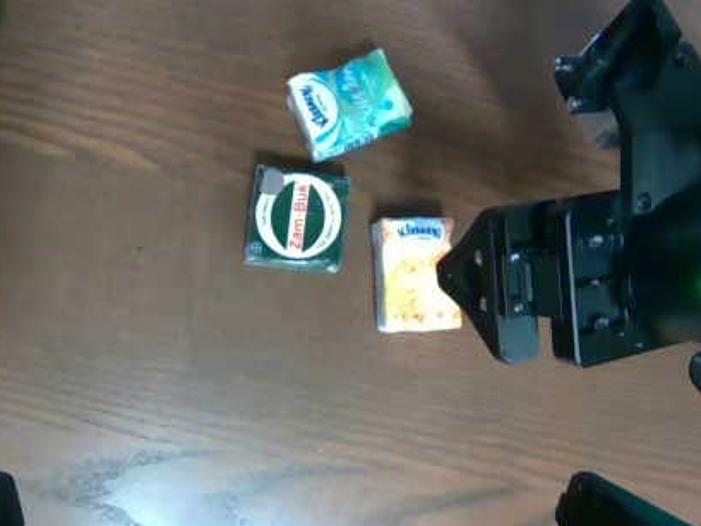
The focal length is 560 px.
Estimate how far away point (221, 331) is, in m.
0.38
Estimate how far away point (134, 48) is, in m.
0.38
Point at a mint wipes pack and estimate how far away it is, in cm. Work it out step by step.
Pixel: (347, 101)
Endpoints: (300, 123), (397, 82)
Size in the image = √((397 - 300)² + (123 - 82)²) = 105 px
Actual size ≈ 6.9 cm
Distance from the camera = focal length × actual size / size in the image = 560 × 6.9 / 105 = 36.8 cm
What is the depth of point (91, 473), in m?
0.36
